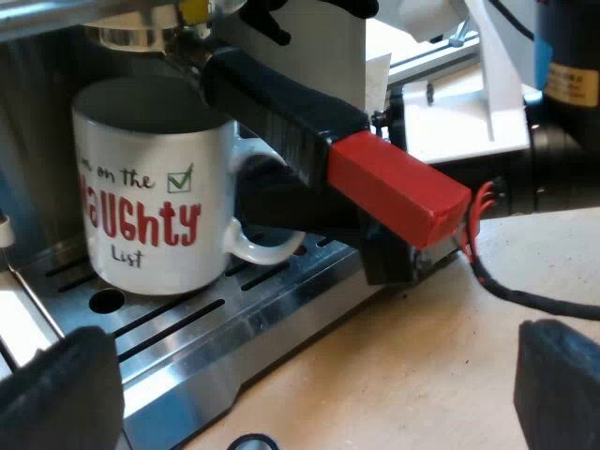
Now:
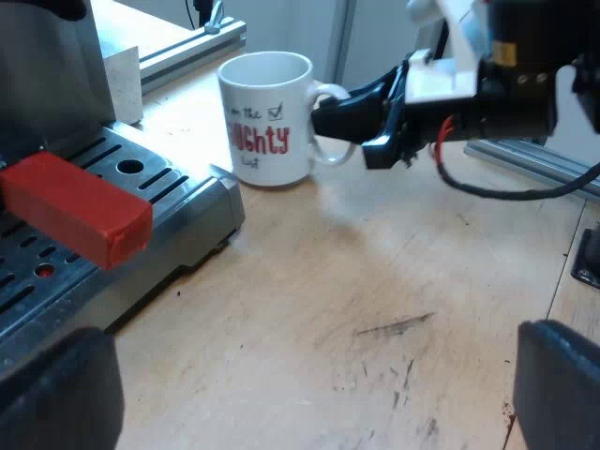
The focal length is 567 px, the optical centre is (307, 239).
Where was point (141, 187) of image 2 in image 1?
hidden
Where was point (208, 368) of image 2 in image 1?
[432, 375]
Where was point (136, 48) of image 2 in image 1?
[390, 54]
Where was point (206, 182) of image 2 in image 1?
hidden
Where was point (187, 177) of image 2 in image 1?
hidden
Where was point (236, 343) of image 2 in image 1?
[462, 356]
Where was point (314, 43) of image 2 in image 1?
hidden
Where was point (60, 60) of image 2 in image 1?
[332, 60]
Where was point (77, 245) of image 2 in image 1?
[395, 221]
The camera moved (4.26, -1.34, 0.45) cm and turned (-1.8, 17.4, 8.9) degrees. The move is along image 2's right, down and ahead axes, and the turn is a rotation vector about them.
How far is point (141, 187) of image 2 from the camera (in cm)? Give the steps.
Match in image 1: hidden, so can't triangulate
Depth ~ 41.0 cm
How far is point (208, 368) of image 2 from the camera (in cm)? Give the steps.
Match in image 1: (432, 375)
Lens distortion: small
Without the rotation = (432, 375) rotated by (1.8, -17.4, -8.9) degrees = (276, 346)
Shift in x = 276 - 208 = 68 px
Pixels from centre = 276 - 307 = -31 px
Depth = (focal length * move right - pixels from centre * move ahead) / shift = (567 * 4.26 - (-31) * 0.45) / 68 = (2415.42 - (-13.95)) / 68 = 2429.37 / 68 = 35.7 cm
